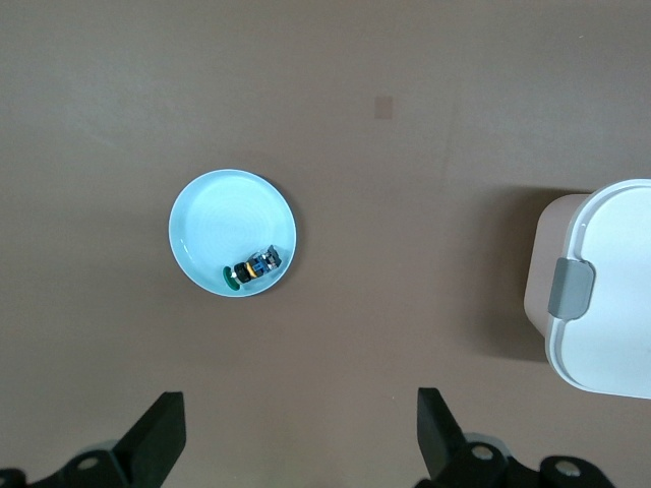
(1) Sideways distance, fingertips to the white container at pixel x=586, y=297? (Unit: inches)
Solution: For the fingers to line up with the white container at pixel x=586, y=297, the hand should shift 11.2 inches to the right.
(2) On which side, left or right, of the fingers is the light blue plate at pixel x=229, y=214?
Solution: Measured against the claw, the light blue plate at pixel x=229, y=214 lies left.
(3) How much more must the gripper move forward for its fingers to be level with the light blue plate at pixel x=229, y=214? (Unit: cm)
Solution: Looking down the gripper's axis, the fingertips are behind the light blue plate at pixel x=229, y=214 by 41.7 centimeters.
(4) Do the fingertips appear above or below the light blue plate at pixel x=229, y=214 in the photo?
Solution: In the photo, the fingertips are below the light blue plate at pixel x=229, y=214.
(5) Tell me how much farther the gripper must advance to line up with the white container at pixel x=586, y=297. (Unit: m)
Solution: The forward distance from the fingertips along the gripper's axis to the white container at pixel x=586, y=297 is 0.253 meters.
